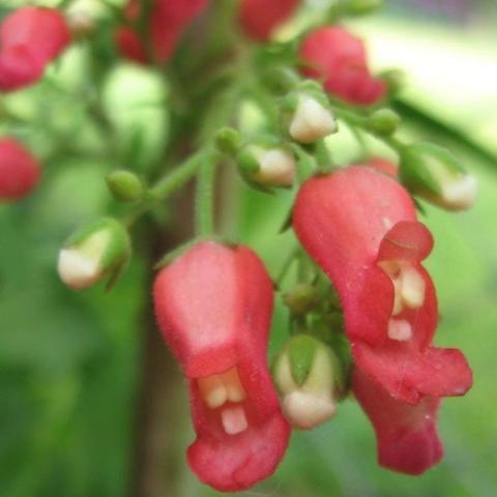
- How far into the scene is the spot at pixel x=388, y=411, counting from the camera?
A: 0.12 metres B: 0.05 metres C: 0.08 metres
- A
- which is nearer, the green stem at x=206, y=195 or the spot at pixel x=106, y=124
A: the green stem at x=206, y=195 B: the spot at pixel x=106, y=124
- A
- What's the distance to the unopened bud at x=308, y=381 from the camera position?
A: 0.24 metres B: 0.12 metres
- B
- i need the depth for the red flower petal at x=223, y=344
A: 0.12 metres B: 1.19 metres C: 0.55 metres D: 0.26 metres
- A
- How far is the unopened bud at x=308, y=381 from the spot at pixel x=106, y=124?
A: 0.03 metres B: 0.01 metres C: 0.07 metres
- A
